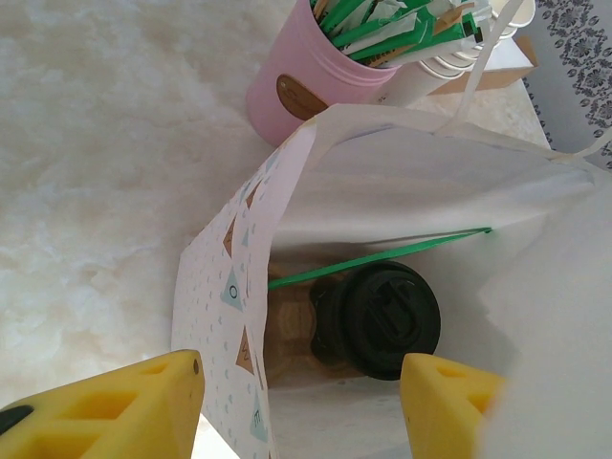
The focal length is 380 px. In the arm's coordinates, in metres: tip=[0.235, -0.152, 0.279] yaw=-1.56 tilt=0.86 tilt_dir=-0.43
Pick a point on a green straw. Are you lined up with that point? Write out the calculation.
Green straw: pixel (408, 249)
Spot straight below the gripper: (249, 364)
Gap right in the image ≈ 0.160 m
Gap up in the image ≈ 0.082 m
Image right, in the arm's axes = (cos(yaw), sin(yaw)) = (cos(-1.56), sin(-1.56)) = (0.011, -1.000)
Image up, in the arm's axes = (-sin(yaw), cos(yaw)) = (1.000, 0.011)
Move = gap right · image right + gap up · image up = 0.160 · (0.011, -1.000) + 0.082 · (1.000, 0.011) = (0.084, -0.159) m
Goal = tip + move = (0.235, -0.152) + (0.084, -0.159) = (0.319, -0.311) m
Length of the move = √(0.084² + (-0.159)²) = 0.180 m
Lined up (within 0.02 m)? 0.180 ≥ 0.02, so no
